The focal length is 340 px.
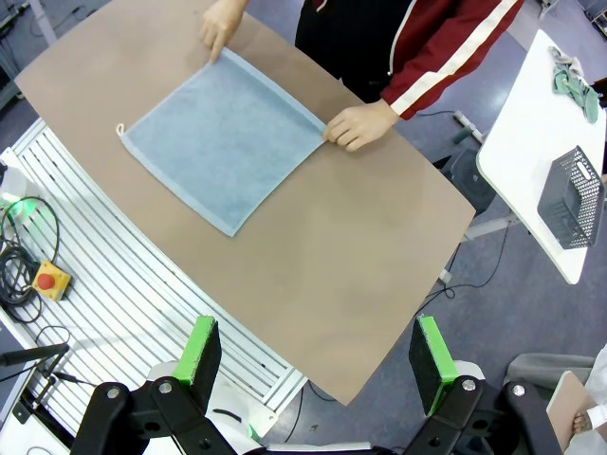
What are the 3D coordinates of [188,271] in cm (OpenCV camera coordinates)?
(-23.2, 7.4, 65.4)

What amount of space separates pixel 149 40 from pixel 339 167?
0.604m

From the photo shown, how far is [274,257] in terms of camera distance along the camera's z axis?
0.702 meters

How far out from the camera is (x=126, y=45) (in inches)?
28.34

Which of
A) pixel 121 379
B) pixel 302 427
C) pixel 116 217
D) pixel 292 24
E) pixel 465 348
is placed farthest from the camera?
pixel 292 24

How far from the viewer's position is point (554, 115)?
1076 mm

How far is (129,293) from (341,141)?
0.606 m

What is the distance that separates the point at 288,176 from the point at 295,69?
0.302 m

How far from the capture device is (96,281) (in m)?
0.728

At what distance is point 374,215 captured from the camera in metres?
0.773

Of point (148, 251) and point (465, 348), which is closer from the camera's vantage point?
point (148, 251)

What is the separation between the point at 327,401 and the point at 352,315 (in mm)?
1020

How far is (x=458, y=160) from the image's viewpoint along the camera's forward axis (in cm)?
145.3

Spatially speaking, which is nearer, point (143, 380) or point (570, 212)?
point (143, 380)

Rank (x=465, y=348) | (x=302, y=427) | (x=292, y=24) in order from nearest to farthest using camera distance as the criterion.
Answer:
(x=302, y=427)
(x=465, y=348)
(x=292, y=24)

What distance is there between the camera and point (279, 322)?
2.219ft

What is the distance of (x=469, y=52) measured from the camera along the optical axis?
591 millimetres

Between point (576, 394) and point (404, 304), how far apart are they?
101.3 cm

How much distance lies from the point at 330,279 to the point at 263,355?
0.845 ft

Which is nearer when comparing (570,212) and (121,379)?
(121,379)

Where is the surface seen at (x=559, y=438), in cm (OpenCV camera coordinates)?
(99.9, 80.3, 90.2)

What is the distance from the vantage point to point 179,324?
75.6cm

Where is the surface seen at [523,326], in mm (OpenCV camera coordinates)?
(1401, 593, 1846)
